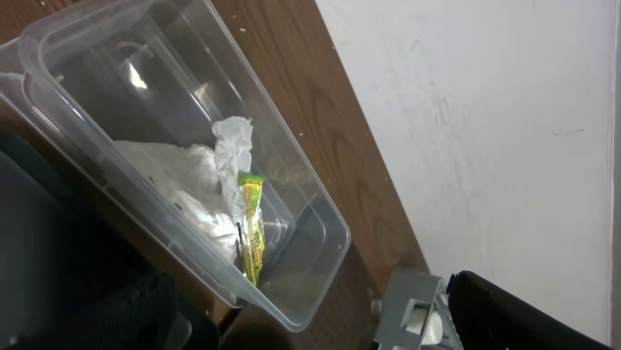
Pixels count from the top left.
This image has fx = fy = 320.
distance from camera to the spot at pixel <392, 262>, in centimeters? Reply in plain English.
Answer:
From the lens, the spot at pixel <392, 262> is about 68.9 cm away.
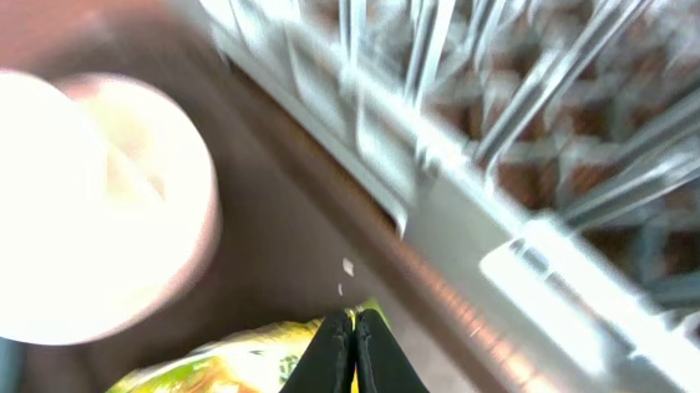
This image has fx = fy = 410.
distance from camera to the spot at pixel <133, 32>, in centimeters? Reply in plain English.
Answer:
From the lens, the spot at pixel <133, 32> is about 28.1 cm away.
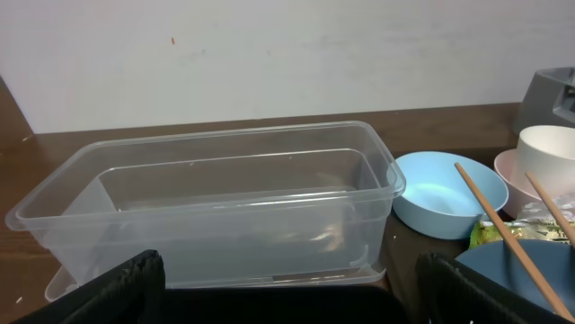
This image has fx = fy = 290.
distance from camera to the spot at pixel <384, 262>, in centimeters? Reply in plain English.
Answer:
From the lens, the spot at pixel <384, 262> is about 28.4 cm away.
